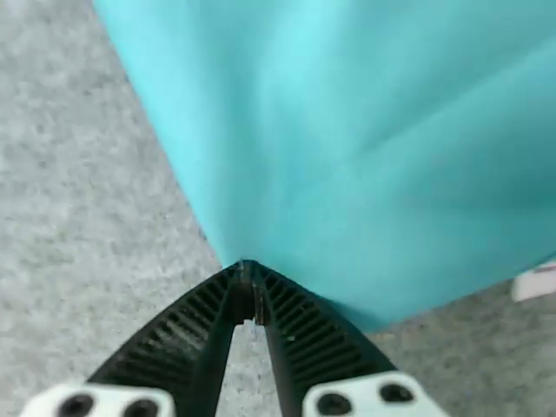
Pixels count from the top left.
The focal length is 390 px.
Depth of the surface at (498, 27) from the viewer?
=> About 10.6 cm.
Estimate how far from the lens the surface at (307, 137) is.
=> About 11.4 cm.
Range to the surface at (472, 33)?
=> About 10.6 cm.
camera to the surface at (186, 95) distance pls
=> About 11.1 cm.
